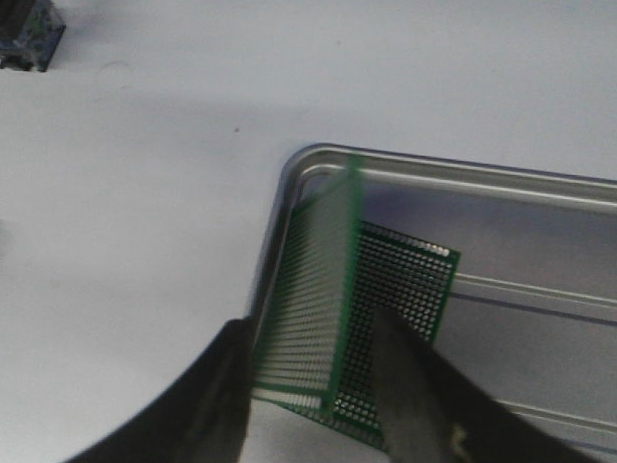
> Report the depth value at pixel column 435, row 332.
Looking through the camera, pixel column 435, row 332 is about 190mm away.
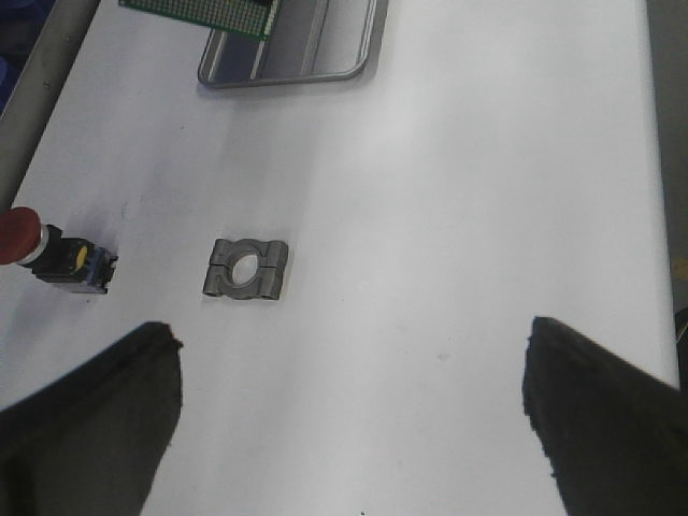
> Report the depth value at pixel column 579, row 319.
Looking through the camera, pixel column 579, row 319 is about 277mm away.
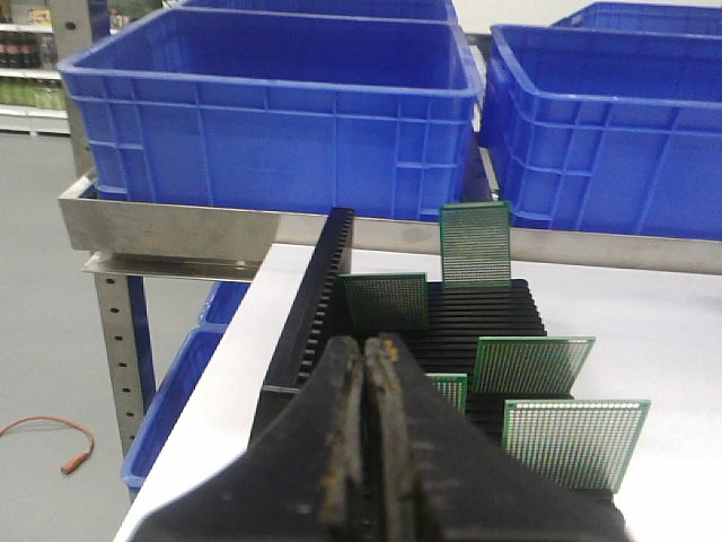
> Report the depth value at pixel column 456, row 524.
Looking through the camera, pixel column 456, row 524 is about 56mm away.
